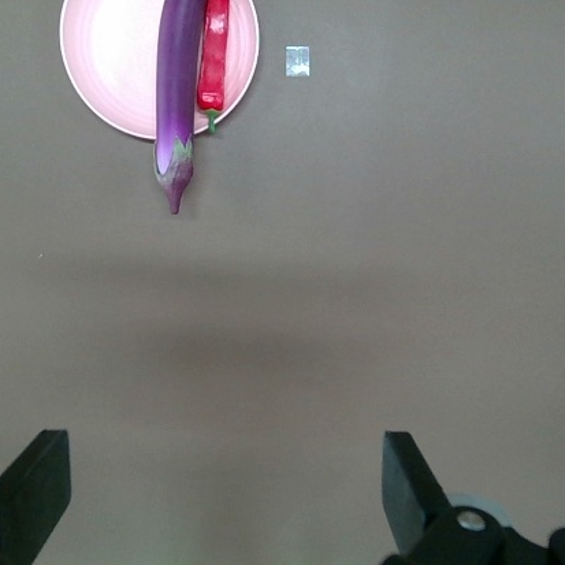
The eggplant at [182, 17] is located 43.1cm from the end effector's fingertips.
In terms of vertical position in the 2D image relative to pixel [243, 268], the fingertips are further down.
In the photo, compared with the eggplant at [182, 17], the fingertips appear lower.
